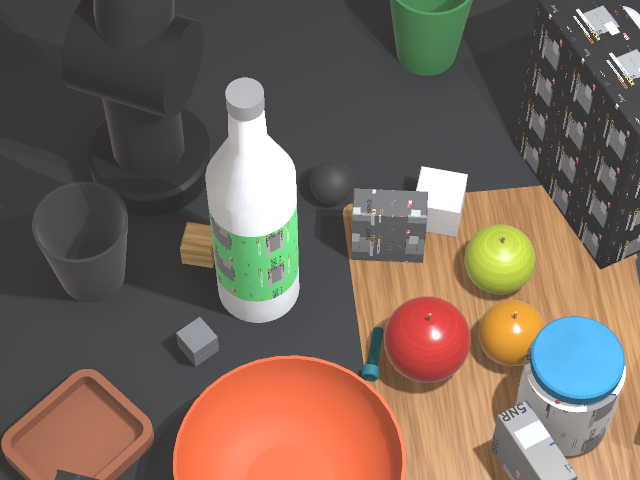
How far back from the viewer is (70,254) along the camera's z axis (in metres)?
1.517

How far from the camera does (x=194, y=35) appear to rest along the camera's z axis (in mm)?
1417

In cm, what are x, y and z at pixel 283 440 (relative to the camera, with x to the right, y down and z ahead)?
(-3.2, 17.7, 141.9)

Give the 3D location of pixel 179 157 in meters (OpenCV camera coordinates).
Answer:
(-0.134, -0.079, 1.537)

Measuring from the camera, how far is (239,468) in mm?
1404

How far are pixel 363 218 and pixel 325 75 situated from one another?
0.236m

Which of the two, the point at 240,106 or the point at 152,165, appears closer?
the point at 240,106

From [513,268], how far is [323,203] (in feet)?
0.682

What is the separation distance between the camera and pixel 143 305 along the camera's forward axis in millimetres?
1497

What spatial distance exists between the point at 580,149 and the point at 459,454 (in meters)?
0.294

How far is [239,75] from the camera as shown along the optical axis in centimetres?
163.9

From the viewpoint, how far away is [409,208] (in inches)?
57.33

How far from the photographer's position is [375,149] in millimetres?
1589

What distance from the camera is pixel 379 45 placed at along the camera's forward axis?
165.8cm

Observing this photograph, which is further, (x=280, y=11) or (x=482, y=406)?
(x=280, y=11)

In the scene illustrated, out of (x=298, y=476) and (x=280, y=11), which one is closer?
(x=298, y=476)

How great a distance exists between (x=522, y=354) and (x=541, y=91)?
244 mm
